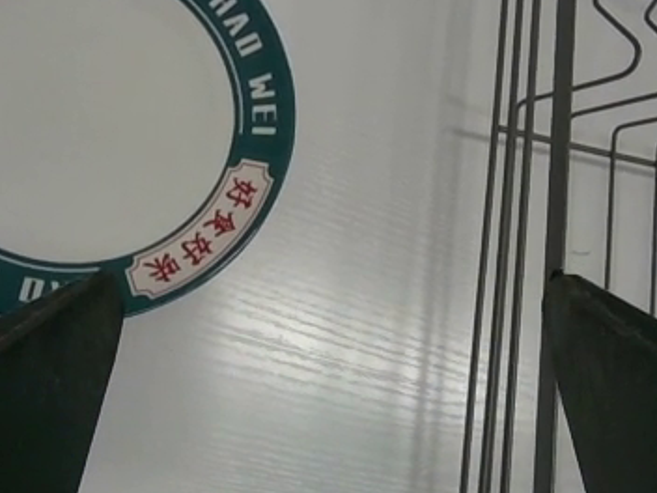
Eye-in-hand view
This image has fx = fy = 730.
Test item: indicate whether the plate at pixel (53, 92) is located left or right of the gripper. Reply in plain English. Left, no doubt.
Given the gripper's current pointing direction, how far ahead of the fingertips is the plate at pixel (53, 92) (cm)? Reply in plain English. Roughly 14.9 cm.
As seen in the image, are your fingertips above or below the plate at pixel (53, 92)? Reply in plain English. In the image, the fingertips are below the plate at pixel (53, 92).
